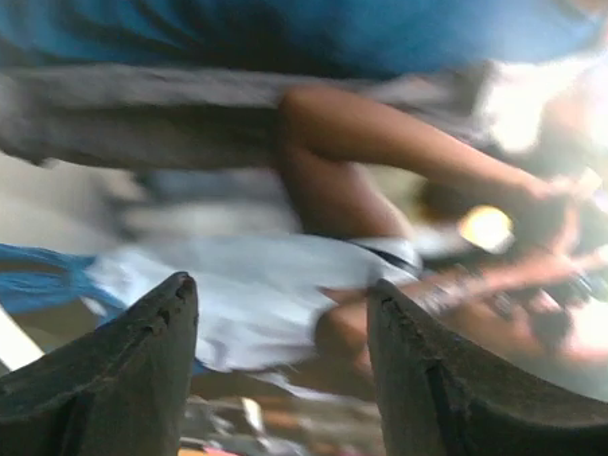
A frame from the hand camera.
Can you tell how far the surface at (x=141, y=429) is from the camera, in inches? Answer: Roughly 3.6 inches
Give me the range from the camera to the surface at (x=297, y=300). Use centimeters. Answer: Roughly 15.4 centimeters
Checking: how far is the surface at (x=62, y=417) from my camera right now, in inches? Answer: Roughly 2.4 inches
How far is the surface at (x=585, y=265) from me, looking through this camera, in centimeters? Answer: Roughly 13.0 centimeters
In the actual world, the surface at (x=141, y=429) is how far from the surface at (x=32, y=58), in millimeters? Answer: Roughly 73 millimeters
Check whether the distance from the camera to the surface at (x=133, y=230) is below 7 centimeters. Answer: No
